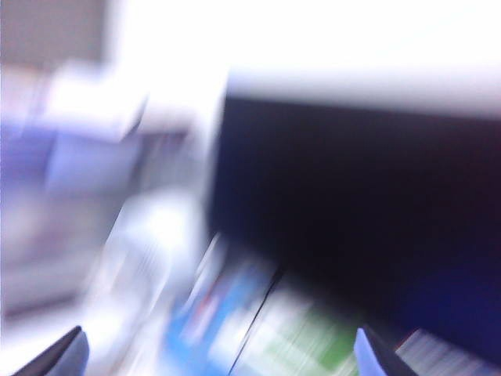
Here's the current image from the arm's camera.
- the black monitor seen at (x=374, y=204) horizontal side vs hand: right
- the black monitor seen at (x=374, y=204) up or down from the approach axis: down
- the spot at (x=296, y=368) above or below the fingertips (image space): below
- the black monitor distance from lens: 19 inches
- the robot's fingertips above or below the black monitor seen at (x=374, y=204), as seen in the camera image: below
